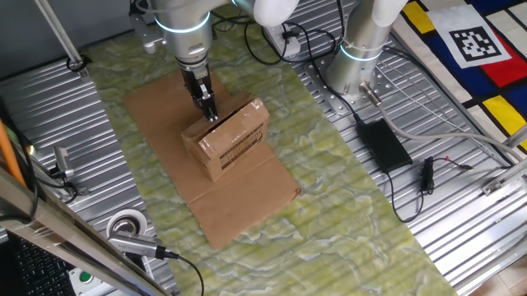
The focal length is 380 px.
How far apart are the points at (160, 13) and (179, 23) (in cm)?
3.3
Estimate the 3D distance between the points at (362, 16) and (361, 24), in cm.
2.3
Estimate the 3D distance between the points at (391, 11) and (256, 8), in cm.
45.5
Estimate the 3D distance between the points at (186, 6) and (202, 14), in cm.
4.6
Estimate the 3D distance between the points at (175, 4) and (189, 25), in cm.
5.2
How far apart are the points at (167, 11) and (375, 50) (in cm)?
62.5
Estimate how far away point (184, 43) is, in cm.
70.2
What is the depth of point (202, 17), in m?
0.677
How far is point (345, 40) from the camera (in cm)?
105.9
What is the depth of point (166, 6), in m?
0.625
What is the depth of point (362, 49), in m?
1.040
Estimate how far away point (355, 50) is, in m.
1.053
